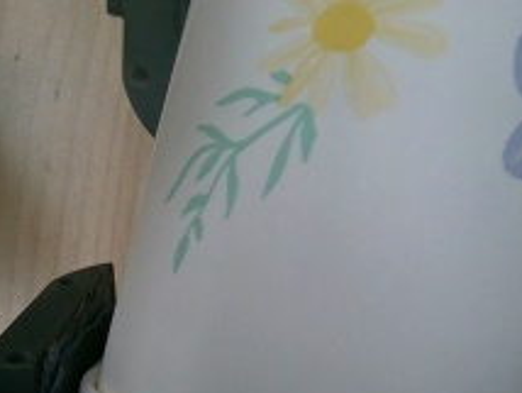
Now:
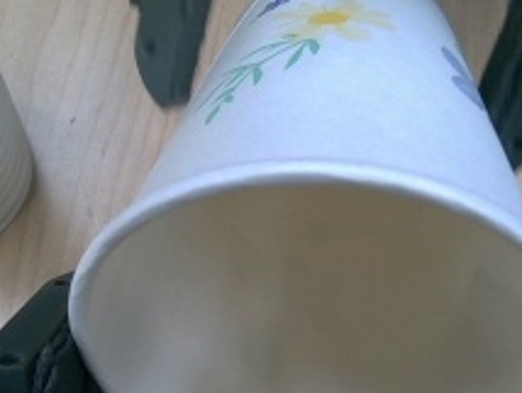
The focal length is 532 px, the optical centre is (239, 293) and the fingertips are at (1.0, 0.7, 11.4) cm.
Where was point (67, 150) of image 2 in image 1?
[13, 94]
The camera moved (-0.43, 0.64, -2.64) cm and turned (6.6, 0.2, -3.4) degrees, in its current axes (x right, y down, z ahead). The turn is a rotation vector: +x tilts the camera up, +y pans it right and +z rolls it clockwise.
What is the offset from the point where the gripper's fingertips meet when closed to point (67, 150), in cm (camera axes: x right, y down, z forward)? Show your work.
Same point in image 1: (13, 94)
Lens distortion: small
Corrected for the turn = (13, 94) rotated by (-6.6, -0.2, 3.4) degrees = (29, 149)
Shift in x = 29 - 67 = -38 px
Pixels from centre = 29 - 239 = -210 px
Depth = (focal length × move right - pixels from centre × move ahead) / shift = (532 × (-0.43) - (-210) × (-2.64)) / (-38) = (-228.76 - 554.4) / (-38) = -783.16 / (-38) = 20.6 cm
Right of the camera = (x - centre x) × depth / focal length = (67 - 239) × 20.6 / 532 = -6.7 cm
Down from the camera = (y - centre y) × depth / focal length = (150 - 293) × 20.6 / 532 = -5.5 cm
Offset = (right, down, depth) - fingertips = (-6.7, -5.5, 20.6) - (1.0, 0.7, 11.4) = (-7.7, -6.2, 9.2) cm
Between the fingers? no
